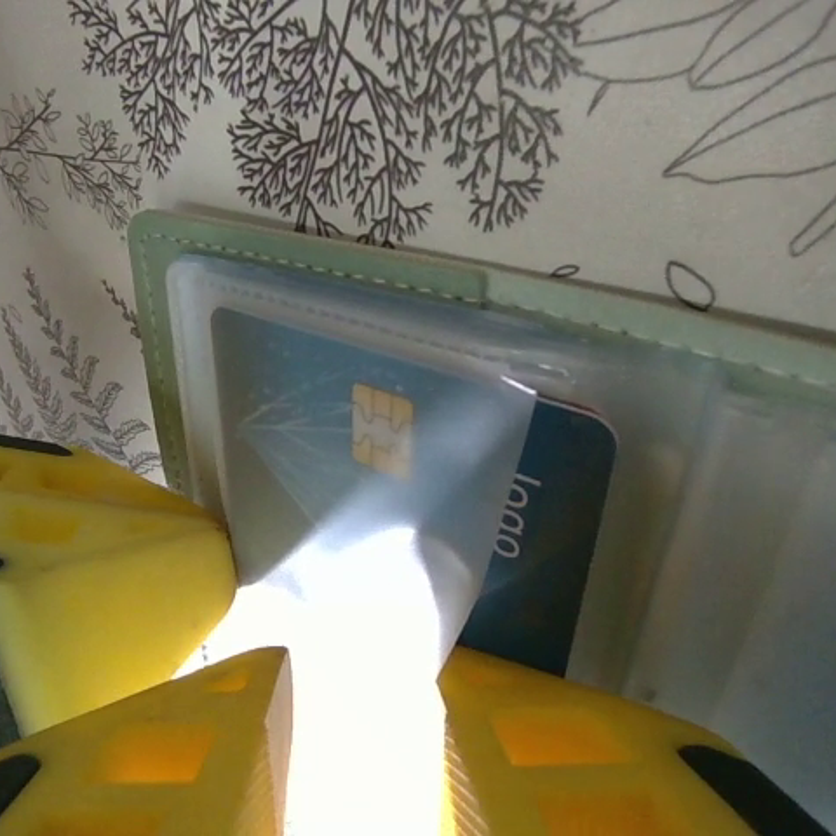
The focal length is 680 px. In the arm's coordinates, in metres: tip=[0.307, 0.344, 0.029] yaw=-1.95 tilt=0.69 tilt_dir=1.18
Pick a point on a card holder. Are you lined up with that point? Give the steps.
Card holder: pixel (739, 610)
Where the gripper would land, going straight down: (386, 648)
Offset right in the picture ≈ 0.040 m
Offset up in the picture ≈ 0.026 m
Picture right, in the arm's axes = (cos(yaw), sin(yaw)) = (cos(-1.95), sin(-1.95)) = (-0.370, -0.929)
Picture up, in the arm's axes = (-sin(yaw), cos(yaw)) = (0.929, -0.370)
Move = offset right × picture right + offset up × picture up = 0.040 × (-0.370, -0.929) + 0.026 × (0.929, -0.370) = (0.009, -0.047) m
Target = tip + move = (0.307, 0.344) + (0.009, -0.047) = (0.316, 0.297) m
Length of the move = √(0.009² + (-0.047)²) = 0.048 m
Lined up (within 0.02 m)? 0.048 ≥ 0.02, so no
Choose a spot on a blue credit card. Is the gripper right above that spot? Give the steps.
Blue credit card: pixel (317, 410)
Where the gripper would land, going straight down: (386, 648)
Offset right in the picture ≈ -0.008 m
Offset up in the picture ≈ 0.037 m
Picture right, in the arm's axes = (cos(yaw), sin(yaw)) = (cos(-1.95), sin(-1.95)) = (-0.370, -0.929)
Picture up, in the arm's axes = (-sin(yaw), cos(yaw)) = (0.929, -0.370)
Move = offset right × picture right + offset up × picture up = -0.008 × (-0.370, -0.929) + 0.037 × (0.929, -0.370) = (0.037, -0.006) m
Target = tip + move = (0.307, 0.344) + (0.037, -0.006) = (0.344, 0.338) m
Length of the move = √(0.037² + (-0.006)²) = 0.037 m
Lined up (within 0.02 m)? 0.037 ≥ 0.02, so no
